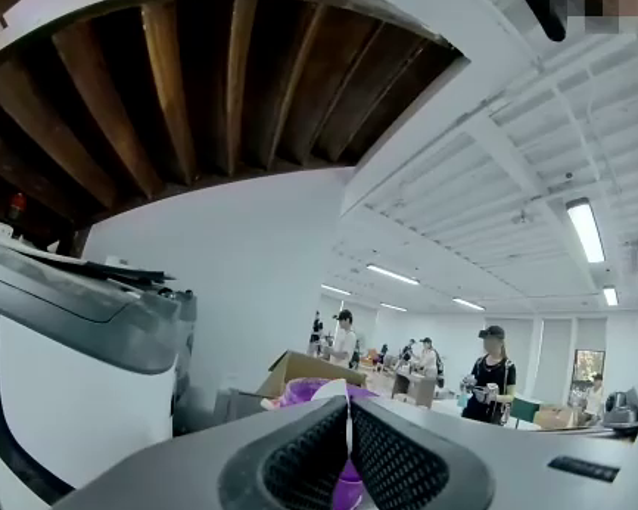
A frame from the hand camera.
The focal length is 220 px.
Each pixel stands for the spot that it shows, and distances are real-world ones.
Find the distance between the spot at pixel column 398, row 93 and the spot at pixel column 258, row 258. Reply in plain English. Around 1.45m, point to point.
Work out whether the spot at pixel column 450, row 266 or the spot at pixel column 382, row 162 is the more distant one. Reply in plain English. The spot at pixel column 450, row 266 is further away.
What's the as-the-crow-flies distance from the spot at pixel column 450, row 266 to the spot at pixel column 255, row 183? Reply in plain English. About 3.34m apart.
What is the distance between the camera and the spot at pixel column 255, row 183? Reply in plain English. 1.65m.
Is the spot at pixel column 273, row 205 nearer the camera than the spot at pixel column 398, row 93, or is it the reverse? Reply in plain English. The spot at pixel column 398, row 93 is nearer the lens.
From the camera, how far is the spot at pixel column 428, row 155? Reply in plain English. I'd estimate 1.43m.
distance from camera to the spot at pixel column 258, row 258? Reply in plain English. I'd say 1.58m.
